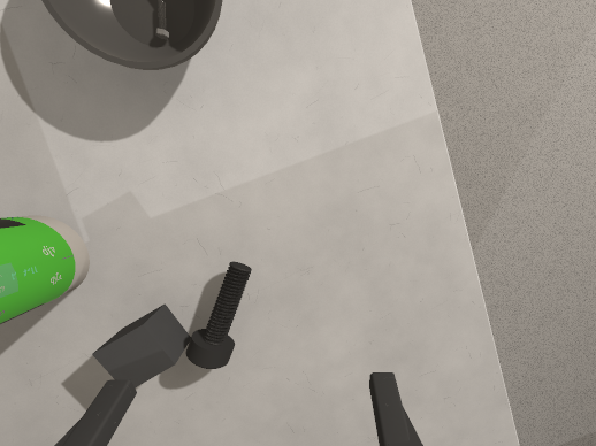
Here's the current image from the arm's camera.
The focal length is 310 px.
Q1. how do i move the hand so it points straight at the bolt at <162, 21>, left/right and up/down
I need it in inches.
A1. left by 2.5, then up by 4.8

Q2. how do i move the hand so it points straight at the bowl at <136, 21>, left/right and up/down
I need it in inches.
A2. left by 3.2, then up by 4.9

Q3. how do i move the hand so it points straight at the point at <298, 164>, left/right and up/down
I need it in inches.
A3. right by 0.4, then up by 1.7

